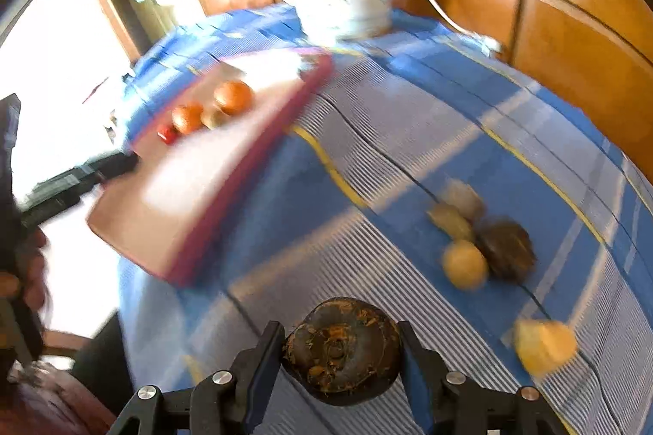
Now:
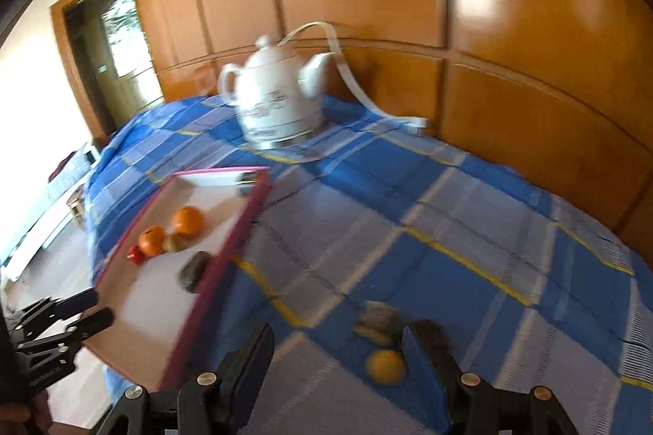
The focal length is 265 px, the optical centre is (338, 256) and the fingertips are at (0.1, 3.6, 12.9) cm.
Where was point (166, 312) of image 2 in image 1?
[194, 186]
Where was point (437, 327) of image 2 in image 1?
[525, 232]
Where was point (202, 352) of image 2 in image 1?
[230, 229]
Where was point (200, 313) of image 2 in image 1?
[235, 186]
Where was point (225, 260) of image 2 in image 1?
[273, 132]
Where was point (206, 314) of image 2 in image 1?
[241, 187]
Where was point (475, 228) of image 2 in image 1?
[552, 150]
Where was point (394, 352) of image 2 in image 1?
[476, 249]
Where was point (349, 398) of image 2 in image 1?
[415, 298]
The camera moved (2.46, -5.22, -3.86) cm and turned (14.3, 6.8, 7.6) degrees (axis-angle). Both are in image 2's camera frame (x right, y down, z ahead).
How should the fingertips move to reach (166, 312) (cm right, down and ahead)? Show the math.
Same point in image 1: (194, 186)
Lens distortion: too large to triangulate
Depth ~ 23.6 cm
Right of the camera ~ -18.4 cm
Down from the camera ~ 6.0 cm
From the fingertips = (right, down, depth) - fingertips = (-18.4, 6.0, 23.6) - (0.1, 3.6, 12.9) = (-18.5, 2.4, 10.7) cm
If I closed now, would that point be between the fingertips? no
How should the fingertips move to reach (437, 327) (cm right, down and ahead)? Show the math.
Same point in image 1: (525, 232)
Lens distortion: too large to triangulate
Depth ~ 20.1 cm
Right of the camera ~ 8.2 cm
Down from the camera ~ 5.9 cm
From the fingertips = (right, down, depth) - fingertips = (8.2, 5.9, 20.1) - (0.1, 3.6, 12.9) = (8.1, 2.3, 7.2) cm
If I closed now, would that point be between the fingertips? no
